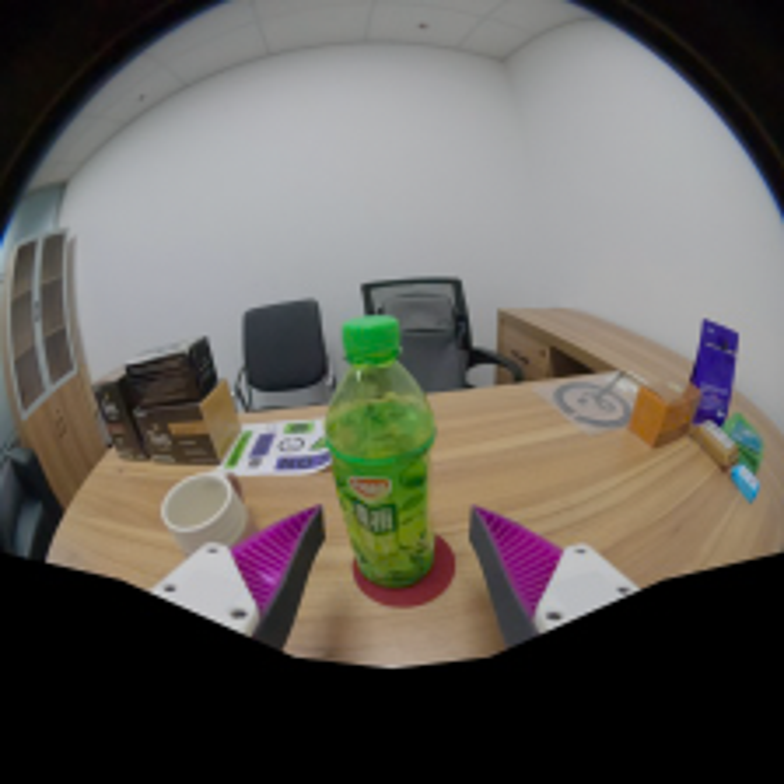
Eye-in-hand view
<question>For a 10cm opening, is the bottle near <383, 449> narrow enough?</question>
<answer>yep</answer>
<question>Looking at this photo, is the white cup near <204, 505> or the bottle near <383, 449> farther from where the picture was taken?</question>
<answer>white cup</answer>
